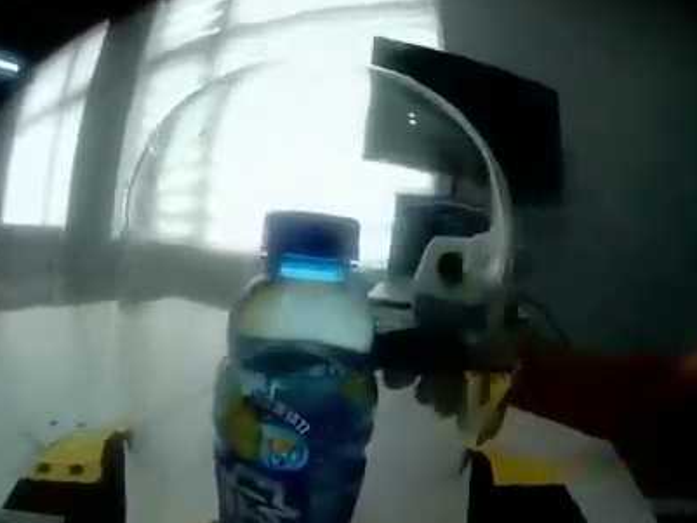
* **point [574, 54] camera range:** 1.061 meters
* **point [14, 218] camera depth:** 2.553 meters
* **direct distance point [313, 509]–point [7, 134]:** 5.329 meters
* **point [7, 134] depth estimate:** 2.893 meters
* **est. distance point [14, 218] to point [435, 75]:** 3.952 meters
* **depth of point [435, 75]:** 0.902 meters
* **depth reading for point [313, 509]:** 0.123 meters
